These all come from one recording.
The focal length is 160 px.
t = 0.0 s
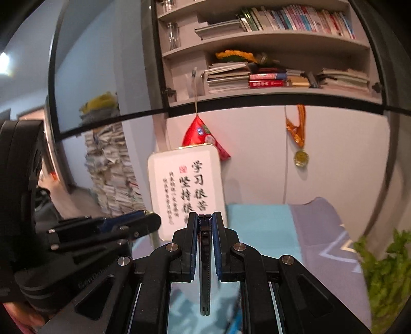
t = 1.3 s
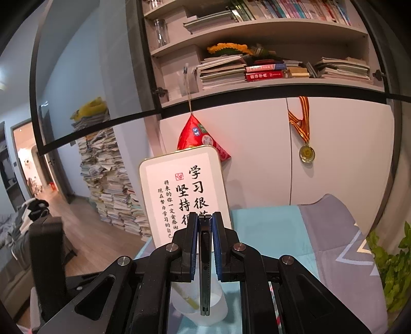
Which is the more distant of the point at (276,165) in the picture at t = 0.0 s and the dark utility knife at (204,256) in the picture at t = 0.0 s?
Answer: The point at (276,165) in the picture at t = 0.0 s is more distant.
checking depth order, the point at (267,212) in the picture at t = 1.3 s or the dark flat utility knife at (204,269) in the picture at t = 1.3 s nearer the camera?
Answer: Looks like the dark flat utility knife at (204,269) in the picture at t = 1.3 s.
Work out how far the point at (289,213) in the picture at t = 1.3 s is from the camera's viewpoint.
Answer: The camera is 38.9 cm from the point at (289,213) in the picture at t = 1.3 s.
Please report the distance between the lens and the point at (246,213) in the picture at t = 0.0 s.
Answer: Somewhere near 46.0 cm.
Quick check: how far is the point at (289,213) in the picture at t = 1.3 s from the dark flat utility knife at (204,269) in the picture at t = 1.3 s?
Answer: Roughly 37.6 cm in a straight line.
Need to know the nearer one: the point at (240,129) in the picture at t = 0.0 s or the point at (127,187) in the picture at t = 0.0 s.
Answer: The point at (240,129) in the picture at t = 0.0 s is the nearer one.
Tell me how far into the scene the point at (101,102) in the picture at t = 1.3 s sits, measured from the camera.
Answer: 45.6 cm or so.
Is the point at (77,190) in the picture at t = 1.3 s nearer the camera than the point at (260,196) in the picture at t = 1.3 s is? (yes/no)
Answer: no
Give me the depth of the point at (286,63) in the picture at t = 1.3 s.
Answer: Roughly 50.0 cm from the viewpoint.
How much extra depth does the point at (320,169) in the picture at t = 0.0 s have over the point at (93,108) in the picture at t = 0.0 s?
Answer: 8.6 cm, approximately.
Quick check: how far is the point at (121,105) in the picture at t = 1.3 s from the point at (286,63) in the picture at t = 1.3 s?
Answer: It comes to 72.2 cm.
